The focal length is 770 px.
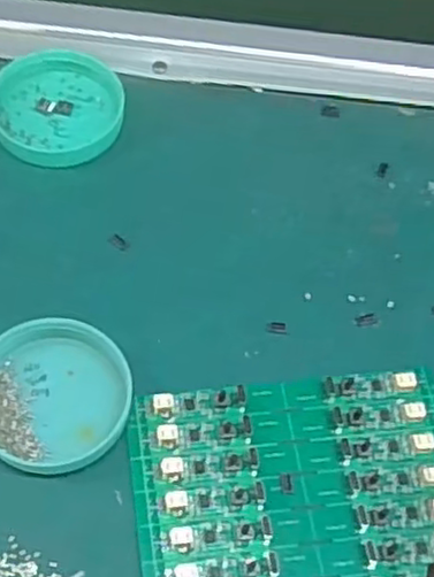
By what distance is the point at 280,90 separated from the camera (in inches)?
16.66

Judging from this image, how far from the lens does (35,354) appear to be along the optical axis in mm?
324

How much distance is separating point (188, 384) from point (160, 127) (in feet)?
0.470

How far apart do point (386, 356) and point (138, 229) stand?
0.129 m

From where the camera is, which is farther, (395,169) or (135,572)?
(395,169)

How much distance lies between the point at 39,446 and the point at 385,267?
180 mm

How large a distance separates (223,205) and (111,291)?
0.072m

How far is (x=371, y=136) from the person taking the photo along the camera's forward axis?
0.411 metres

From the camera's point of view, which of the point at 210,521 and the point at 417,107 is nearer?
the point at 210,521

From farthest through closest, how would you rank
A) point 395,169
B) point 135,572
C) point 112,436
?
point 395,169 → point 112,436 → point 135,572

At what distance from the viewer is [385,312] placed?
35.6cm

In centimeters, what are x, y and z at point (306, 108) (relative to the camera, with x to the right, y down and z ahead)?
(4.7, -9.4, 41.7)

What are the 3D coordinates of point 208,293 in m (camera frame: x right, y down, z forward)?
(-0.004, 0.003, 0.352)

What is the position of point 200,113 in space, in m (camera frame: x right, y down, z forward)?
(-0.009, -0.090, 0.405)

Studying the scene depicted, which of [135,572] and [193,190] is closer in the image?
[135,572]

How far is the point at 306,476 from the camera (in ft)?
1.014

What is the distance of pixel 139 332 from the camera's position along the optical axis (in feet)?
1.117

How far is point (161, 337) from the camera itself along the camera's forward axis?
340 millimetres

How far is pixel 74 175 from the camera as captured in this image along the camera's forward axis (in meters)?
0.380

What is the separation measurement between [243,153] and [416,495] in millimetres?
186

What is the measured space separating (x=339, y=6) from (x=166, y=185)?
0.273 metres

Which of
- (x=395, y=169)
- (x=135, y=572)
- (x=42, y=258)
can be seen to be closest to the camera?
(x=135, y=572)

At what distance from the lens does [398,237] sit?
1.241ft
